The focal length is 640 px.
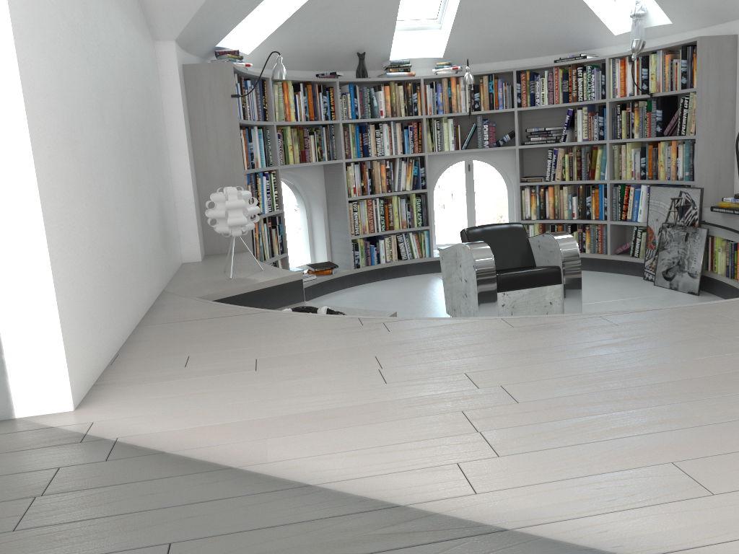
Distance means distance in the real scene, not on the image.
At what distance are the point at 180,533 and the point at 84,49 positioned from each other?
1906 millimetres

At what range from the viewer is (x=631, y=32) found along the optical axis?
5764 mm

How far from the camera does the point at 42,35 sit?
1949mm

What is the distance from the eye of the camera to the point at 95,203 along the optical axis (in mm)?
2350

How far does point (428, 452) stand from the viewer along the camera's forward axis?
1470mm

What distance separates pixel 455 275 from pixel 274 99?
2.25 meters

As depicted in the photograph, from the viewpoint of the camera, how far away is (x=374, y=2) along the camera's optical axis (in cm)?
579

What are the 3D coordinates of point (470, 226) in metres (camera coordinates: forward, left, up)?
(7.24, -1.14, 0.36)

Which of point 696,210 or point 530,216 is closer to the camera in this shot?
point 696,210

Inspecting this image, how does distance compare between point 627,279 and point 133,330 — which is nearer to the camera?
point 133,330

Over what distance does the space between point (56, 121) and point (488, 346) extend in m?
1.57

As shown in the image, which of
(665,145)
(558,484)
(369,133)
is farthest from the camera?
(369,133)

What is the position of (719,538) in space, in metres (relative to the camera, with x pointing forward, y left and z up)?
(1.09, -0.60, -0.48)

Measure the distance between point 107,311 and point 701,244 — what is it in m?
4.62

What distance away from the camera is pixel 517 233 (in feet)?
16.5

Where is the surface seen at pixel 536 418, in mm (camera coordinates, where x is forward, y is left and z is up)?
(1603, -419, -403)

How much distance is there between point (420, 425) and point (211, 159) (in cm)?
345

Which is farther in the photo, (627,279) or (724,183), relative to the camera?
(627,279)

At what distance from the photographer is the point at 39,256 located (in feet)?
5.91

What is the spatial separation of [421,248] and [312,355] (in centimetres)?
474

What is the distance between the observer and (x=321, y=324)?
103 inches

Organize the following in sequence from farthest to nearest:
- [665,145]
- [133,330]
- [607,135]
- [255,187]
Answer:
1. [607,135]
2. [665,145]
3. [255,187]
4. [133,330]

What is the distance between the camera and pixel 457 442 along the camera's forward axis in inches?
59.4
